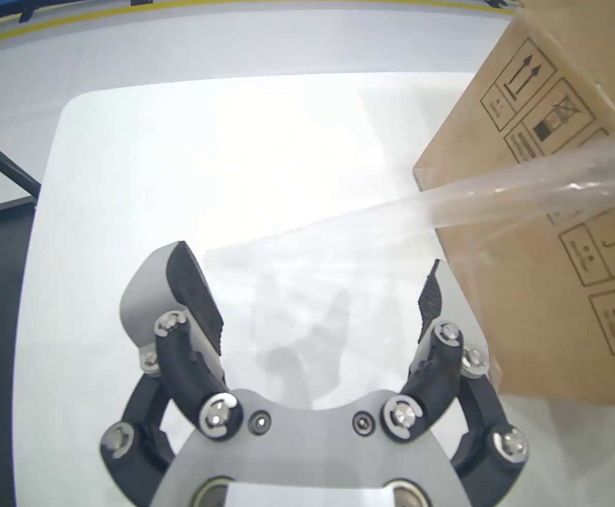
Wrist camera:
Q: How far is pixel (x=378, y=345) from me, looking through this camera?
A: 20.9 centimeters
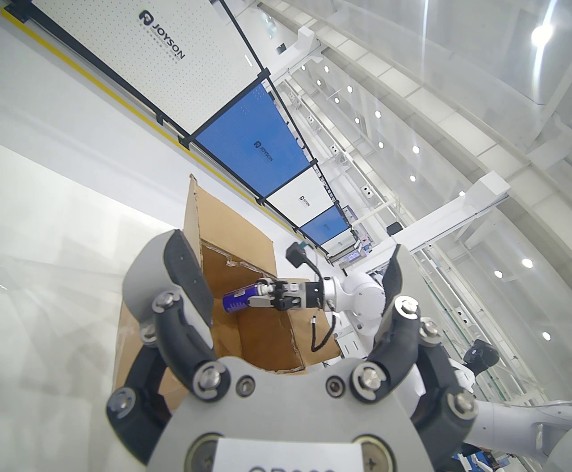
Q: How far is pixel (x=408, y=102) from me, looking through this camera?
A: 730.3 centimeters
